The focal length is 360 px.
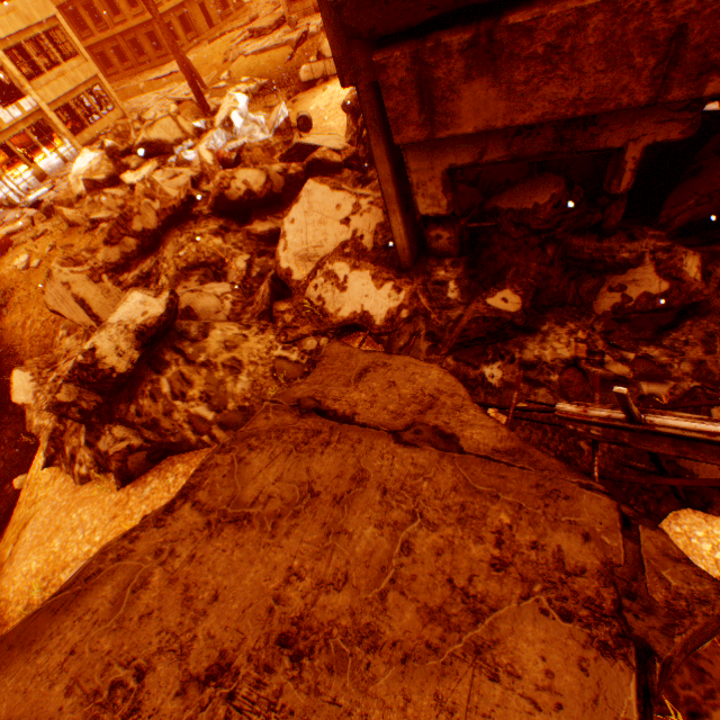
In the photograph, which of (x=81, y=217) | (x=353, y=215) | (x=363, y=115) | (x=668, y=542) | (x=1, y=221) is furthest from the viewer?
(x=1, y=221)

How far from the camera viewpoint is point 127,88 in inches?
1303

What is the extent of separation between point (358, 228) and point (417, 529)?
4.33m

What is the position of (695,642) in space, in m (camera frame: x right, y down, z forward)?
(1.40, 1.18, 1.50)

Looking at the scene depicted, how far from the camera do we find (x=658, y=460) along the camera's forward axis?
212 cm

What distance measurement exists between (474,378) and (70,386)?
450 centimetres

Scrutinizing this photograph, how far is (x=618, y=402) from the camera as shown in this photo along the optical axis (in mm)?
1778

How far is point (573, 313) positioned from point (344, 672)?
3708 millimetres

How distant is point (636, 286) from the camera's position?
3377 millimetres

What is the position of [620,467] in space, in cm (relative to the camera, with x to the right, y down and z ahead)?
(205, 84, 283)

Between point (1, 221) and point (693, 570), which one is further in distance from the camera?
point (1, 221)

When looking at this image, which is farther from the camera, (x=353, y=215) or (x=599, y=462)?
(x=353, y=215)

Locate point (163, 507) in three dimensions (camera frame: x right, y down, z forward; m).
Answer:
(-1.22, 0.92, 2.24)

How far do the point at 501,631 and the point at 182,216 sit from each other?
7533mm

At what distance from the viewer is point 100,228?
1054 cm

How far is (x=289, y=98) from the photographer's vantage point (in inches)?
612

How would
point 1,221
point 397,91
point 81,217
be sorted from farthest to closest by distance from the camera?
point 1,221 > point 81,217 > point 397,91

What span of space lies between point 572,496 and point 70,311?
716 cm

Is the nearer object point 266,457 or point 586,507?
point 586,507

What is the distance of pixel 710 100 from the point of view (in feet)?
8.25

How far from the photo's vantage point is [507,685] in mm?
1302

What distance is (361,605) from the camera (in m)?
1.59

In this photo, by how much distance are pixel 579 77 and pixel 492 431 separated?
7.88 ft
